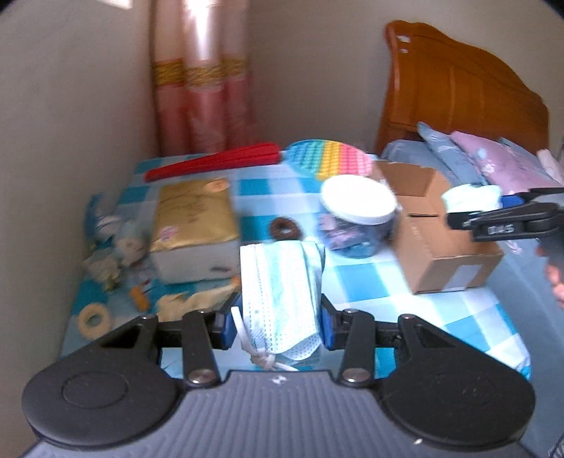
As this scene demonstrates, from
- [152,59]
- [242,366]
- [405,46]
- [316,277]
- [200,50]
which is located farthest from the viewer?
[405,46]

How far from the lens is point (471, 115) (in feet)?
3.42

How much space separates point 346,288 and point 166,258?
204 mm

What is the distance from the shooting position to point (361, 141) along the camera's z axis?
4.258 ft

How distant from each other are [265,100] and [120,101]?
2.752 ft

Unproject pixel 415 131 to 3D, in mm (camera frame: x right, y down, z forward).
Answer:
(653, -508, 1076)

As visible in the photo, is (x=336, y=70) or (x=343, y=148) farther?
(x=336, y=70)

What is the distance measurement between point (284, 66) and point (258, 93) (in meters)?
0.18

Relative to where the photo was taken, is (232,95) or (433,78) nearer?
(232,95)

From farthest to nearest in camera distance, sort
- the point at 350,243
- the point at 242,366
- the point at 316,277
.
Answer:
the point at 350,243, the point at 242,366, the point at 316,277

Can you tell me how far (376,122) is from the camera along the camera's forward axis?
1226mm

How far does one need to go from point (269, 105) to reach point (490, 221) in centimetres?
114.4

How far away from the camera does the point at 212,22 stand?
0.41 m

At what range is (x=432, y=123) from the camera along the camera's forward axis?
41.57 inches

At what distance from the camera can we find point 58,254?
8.96 inches

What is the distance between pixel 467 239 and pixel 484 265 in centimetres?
8.3

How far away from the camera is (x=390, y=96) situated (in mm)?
1021

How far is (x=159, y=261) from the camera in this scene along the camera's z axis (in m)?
0.26

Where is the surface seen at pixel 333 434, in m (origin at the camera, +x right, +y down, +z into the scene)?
(0.011, 0.040, 0.041)

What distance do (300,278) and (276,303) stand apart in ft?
0.06

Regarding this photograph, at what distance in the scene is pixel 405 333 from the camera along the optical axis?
8.1 cm

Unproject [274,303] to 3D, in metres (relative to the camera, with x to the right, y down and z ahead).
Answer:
(-0.003, 0.034, 0.131)

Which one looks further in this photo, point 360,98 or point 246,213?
point 360,98
